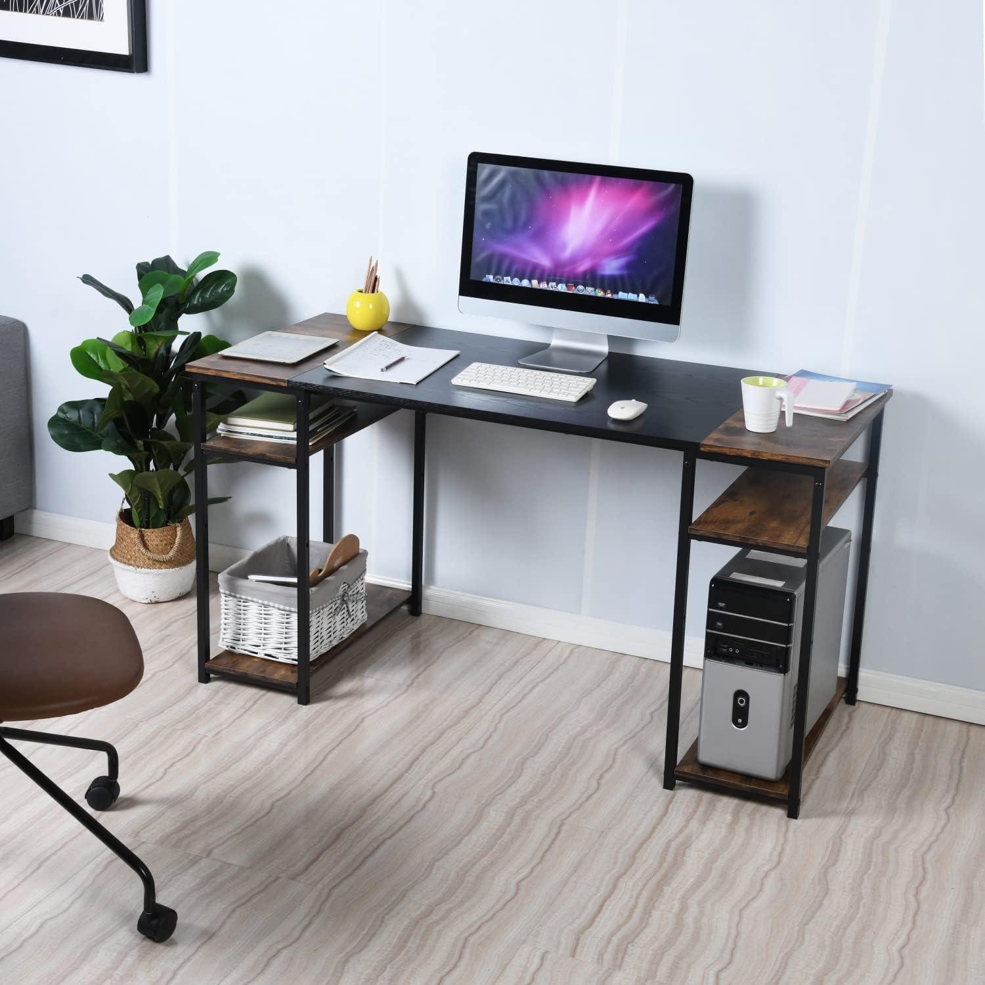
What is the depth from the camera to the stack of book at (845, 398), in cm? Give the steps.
Edge pixels: (786, 379), (885, 394)
Physical size parallel to the image plane ≈ 20.3 cm
Size in the image = √((885 - 786)² + (394 - 379)²) = 100 px
Focal length ≈ 1320 px
Depth = focal length × physical size / size in the image = 1320 × 20.3 / 100 = 268.0 cm
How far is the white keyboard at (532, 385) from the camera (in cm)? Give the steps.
Edge pixels: (459, 373), (590, 391)
Physical size parallel to the image plane ≈ 27.6 cm
Size in the image = √((590 - 459)² + (391 - 373)²) = 132 px
Depth = focal length × physical size / size in the image = 1320 × 27.6 / 132 = 276.0 cm
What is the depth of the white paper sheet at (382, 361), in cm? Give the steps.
Edge pixels: (324, 367), (457, 351)
Physical size parallel to the image plane ≈ 29.4 cm
Size in the image = √((457 - 324)² + (367 - 351)²) = 134 px
Depth = focal length × physical size / size in the image = 1320 × 29.4 / 134 = 289.6 cm
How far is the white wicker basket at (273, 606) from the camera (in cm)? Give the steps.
Edge pixels: (220, 600), (366, 600)
Physical size parallel to the image plane ≈ 34.1 cm
Size in the image = 366 - 220 = 146 px
Depth = focal length × physical size / size in the image = 1320 × 34.1 / 146 = 308.3 cm
